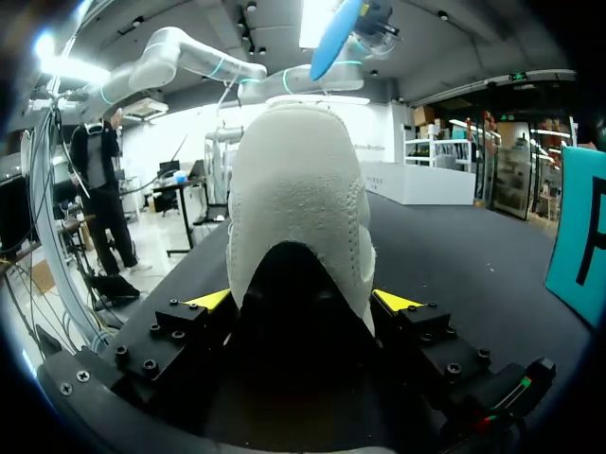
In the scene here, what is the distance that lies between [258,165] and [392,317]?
8.7 centimetres

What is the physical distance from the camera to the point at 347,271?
76 millimetres

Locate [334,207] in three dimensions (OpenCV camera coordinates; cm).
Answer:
(1.1, -0.6, 7.4)

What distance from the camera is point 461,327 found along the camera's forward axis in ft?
0.30

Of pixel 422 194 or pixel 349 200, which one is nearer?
pixel 349 200

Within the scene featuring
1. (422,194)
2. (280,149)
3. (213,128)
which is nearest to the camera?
(280,149)

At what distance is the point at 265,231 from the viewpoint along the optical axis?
7.5cm

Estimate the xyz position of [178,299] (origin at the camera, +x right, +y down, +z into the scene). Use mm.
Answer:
(-107, 65, 136)

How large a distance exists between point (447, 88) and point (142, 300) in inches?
208.93

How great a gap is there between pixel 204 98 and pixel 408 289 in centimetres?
536.4

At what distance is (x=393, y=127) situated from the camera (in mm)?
4223

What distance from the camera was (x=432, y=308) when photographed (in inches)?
2.70

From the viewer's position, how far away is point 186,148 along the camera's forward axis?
13.308 ft

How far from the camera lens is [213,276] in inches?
6.89

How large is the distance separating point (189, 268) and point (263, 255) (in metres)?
0.16

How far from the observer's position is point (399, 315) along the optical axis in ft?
0.24

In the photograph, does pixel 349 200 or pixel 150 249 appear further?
pixel 150 249

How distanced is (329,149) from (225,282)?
5.82 inches

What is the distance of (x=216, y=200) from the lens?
207.7 centimetres

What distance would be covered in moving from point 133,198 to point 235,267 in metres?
5.16

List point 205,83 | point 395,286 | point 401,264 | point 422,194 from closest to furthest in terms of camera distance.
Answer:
point 395,286 → point 401,264 → point 422,194 → point 205,83

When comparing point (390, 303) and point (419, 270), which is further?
point (419, 270)

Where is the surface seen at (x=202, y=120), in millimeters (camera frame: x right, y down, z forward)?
(-2468, -2477, 3917)
